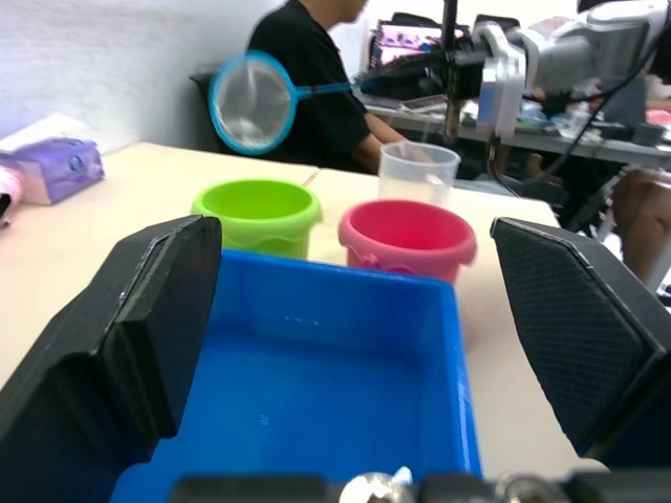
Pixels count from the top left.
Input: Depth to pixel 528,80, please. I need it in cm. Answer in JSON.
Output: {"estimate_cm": 34.8}
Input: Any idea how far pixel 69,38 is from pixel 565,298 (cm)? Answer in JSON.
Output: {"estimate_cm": 87.6}
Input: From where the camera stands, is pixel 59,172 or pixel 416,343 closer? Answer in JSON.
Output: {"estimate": "pixel 416,343"}
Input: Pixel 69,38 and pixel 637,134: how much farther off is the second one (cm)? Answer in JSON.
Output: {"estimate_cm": 35.5}
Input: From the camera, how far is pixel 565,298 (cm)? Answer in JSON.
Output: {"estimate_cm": 7.1}
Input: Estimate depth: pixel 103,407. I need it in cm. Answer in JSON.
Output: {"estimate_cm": 6.0}
